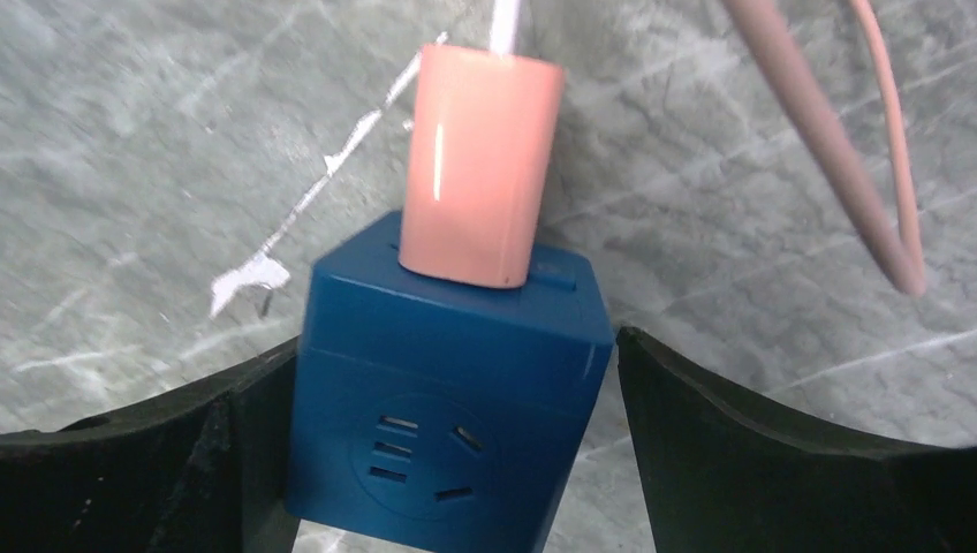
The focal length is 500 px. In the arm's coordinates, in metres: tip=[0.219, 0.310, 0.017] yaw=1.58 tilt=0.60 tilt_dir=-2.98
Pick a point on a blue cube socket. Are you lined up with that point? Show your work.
Blue cube socket: pixel (444, 403)
Spot straight below the gripper: (478, 336)
Error right in the image ~ 0.001 m
Error up in the image ~ 0.010 m, after correcting for the viewing angle (in raw pixels, the point is below the landing spot)
Image right, in the arm's axes = (cos(yaw), sin(yaw)) = (cos(1.58), sin(1.58)) = (-0.009, 1.000)
Image up, in the arm's axes = (-sin(yaw), cos(yaw)) = (-1.000, -0.009)
Move = error right * image right + error up * image up = 0.001 * (-0.009, 1.000) + 0.010 * (-1.000, -0.009) = (-0.010, 0.001) m
New position = tip + move = (0.219, 0.310) + (-0.010, 0.001) = (0.209, 0.311) m
Distance to move = sqrt((-0.010)**2 + 0.001**2) = 0.010 m
Lined up (within 0.02 m)? 0.010 < 0.02, so yes
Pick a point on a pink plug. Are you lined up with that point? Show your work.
Pink plug: pixel (482, 161)
Spot straight below the gripper: (478, 336)
Error right in the image ~ 0.007 m
Error up in the image ~ 0.054 m
Image right, in the arm's axes = (cos(yaw), sin(yaw)) = (cos(1.58), sin(1.58)) = (-0.009, 1.000)
Image up, in the arm's axes = (-sin(yaw), cos(yaw)) = (-1.000, -0.009)
Move = error right * image right + error up * image up = 0.007 * (-0.009, 1.000) + 0.054 * (-1.000, -0.009) = (-0.054, 0.007) m
New position = tip + move = (0.219, 0.310) + (-0.054, 0.007) = (0.165, 0.317) m
Distance to move = sqrt((-0.054)**2 + 0.007**2) = 0.054 m
Lined up (within 0.02 m)? 0.054 >= 0.02, so no
